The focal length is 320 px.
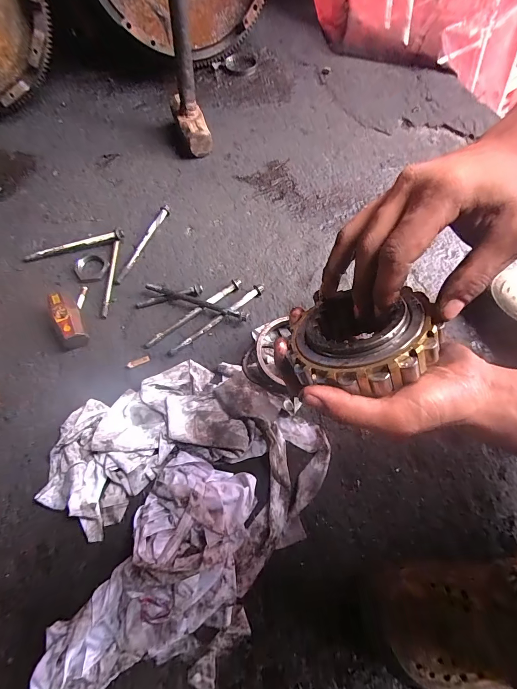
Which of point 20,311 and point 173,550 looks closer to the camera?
point 173,550

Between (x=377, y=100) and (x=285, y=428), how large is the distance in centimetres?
84.4

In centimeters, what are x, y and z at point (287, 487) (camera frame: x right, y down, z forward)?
(4.0, 19.9, 44.4)

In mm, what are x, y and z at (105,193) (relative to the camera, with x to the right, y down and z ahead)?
(-328, -324, 679)

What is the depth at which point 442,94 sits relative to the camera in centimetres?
77.8

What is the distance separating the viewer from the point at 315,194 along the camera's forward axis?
0.682 meters

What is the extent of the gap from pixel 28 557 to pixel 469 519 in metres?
0.586

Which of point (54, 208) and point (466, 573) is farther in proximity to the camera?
point (54, 208)

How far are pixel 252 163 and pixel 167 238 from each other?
278mm

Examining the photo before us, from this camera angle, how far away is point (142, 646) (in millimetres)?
369

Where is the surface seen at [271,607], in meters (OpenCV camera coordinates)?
(0.015, 0.323, 0.390)

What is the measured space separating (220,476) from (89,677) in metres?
0.253

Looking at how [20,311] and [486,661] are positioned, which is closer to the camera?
[486,661]

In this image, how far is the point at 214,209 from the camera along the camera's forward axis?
67.3 cm

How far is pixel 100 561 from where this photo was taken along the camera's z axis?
1.344 feet

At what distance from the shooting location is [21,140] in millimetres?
724

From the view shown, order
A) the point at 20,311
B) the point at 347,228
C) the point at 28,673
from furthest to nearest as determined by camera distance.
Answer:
the point at 20,311 → the point at 28,673 → the point at 347,228

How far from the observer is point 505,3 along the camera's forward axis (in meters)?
1.049

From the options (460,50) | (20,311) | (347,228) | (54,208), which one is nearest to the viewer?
(347,228)

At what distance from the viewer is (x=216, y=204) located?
67.6cm

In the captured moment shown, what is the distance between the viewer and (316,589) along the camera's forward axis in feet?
1.284

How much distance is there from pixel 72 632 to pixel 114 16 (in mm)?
1140

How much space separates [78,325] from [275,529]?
43.1 cm
